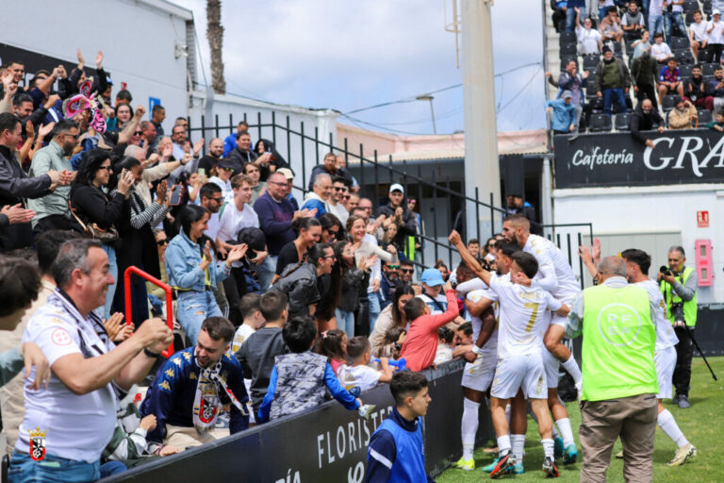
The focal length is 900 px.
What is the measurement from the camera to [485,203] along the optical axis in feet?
51.7

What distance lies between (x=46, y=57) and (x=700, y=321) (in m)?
12.8

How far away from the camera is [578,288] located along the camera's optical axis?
9.68 metres

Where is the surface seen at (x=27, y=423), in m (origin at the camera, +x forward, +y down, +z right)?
(3.84, 0.77, -1.42)

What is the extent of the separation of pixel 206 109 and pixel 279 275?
11393 millimetres

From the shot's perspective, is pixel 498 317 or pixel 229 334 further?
pixel 498 317

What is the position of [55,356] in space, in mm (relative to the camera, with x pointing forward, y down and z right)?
(3729, 473, -1266)

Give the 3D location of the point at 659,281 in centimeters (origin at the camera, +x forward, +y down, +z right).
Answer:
(1294, 57, 426)

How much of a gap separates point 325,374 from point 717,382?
951 centimetres

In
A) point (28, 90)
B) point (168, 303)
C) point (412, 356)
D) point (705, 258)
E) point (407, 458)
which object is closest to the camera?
point (407, 458)

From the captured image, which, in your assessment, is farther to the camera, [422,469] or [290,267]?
[290,267]

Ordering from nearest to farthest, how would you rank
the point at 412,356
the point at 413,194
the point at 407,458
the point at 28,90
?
the point at 407,458 → the point at 412,356 → the point at 28,90 → the point at 413,194

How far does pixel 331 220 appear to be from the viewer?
1012cm

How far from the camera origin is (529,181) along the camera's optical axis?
26.5m

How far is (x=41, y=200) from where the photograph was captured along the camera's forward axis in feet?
26.3

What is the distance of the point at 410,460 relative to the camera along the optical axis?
18.2 ft

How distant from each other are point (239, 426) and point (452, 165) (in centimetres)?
1956

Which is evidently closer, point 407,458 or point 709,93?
point 407,458

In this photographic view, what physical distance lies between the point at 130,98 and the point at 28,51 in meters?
3.17

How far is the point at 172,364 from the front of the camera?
601 centimetres

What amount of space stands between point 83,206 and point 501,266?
3992 millimetres

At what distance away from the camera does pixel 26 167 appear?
9.09 meters

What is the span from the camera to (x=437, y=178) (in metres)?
25.3
